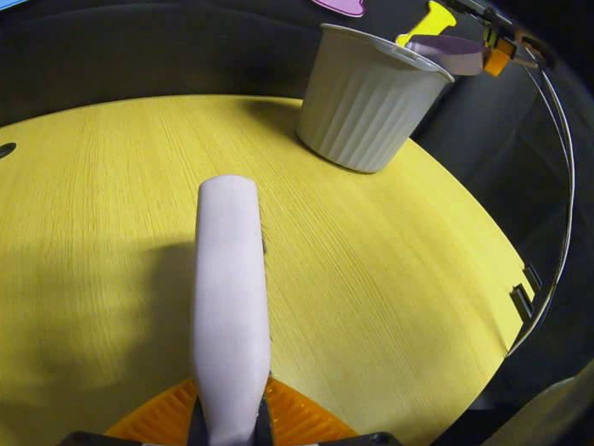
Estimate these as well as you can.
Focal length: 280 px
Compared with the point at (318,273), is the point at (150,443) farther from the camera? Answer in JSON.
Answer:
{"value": false}
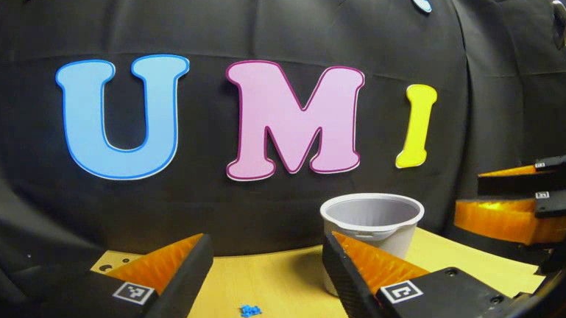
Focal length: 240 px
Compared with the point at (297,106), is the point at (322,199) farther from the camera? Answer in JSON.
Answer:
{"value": true}
